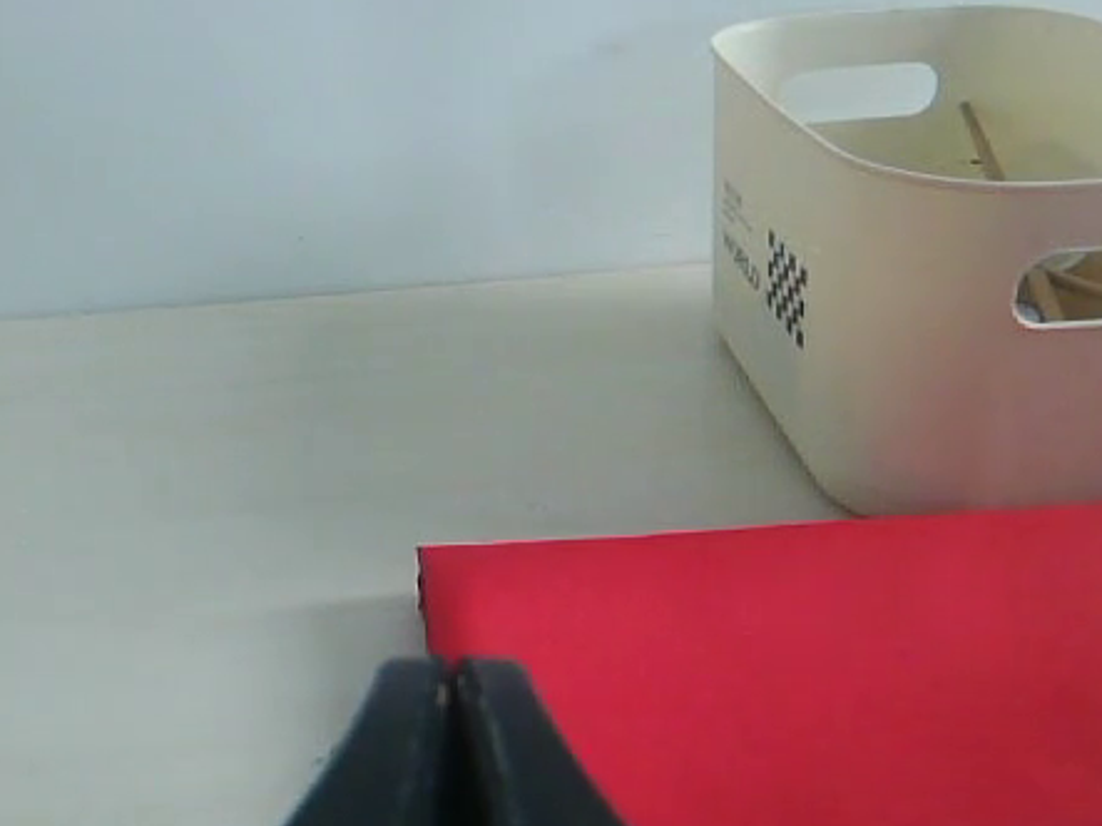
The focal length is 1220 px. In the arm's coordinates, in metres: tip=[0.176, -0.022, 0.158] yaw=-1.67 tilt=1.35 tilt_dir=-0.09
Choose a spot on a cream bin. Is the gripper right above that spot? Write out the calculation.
Cream bin: at (976, 302)
Going straight down, the gripper lands: below the picture
Error right in the picture ≈ 0.168 m
Error up in the picture ≈ 0.281 m
Picture right, in the arm's axes = (cos(yaw), sin(yaw)) = (cos(-1.67), sin(-1.67)) = (-0.099, -0.995)
Picture up, in the arm's axes = (-sin(yaw), cos(yaw)) = (0.995, -0.099)
Move = error right · picture right + error up · picture up = 0.168 · (-0.099, -0.995) + 0.281 · (0.995, -0.099) = (0.263, -0.195) m
Target = tip + move = (0.176, -0.022) + (0.263, -0.195) = (0.439, -0.217) m
Length of the move = √(0.263² + (-0.195)²) = 0.327 m
Lined up (within 0.02 m)? 0.327 ≥ 0.02, so no
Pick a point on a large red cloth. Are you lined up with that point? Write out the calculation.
Large red cloth: at (851, 727)
Going straight down, the gripper lands: below the picture
Error right in the picture ≈ 0.105 m
Error up in the picture ≈ 0.168 m
Picture right, in the arm's axes = (cos(yaw), sin(yaw)) = (cos(-1.67), sin(-1.67)) = (-0.099, -0.995)
Picture up, in the arm's axes = (-sin(yaw), cos(yaw)) = (0.995, -0.099)
Move = error right · picture right + error up · picture up = 0.105 · (-0.099, -0.995) + 0.168 · (0.995, -0.099) = (0.157, -0.121) m
Target = tip + move = (0.176, -0.022) + (0.157, -0.121) = (0.333, -0.143) m
Length of the move = √(0.157² + (-0.121)²) = 0.198 m
Lined up (within 0.02 m)? 0.198 ≥ 0.02, so no
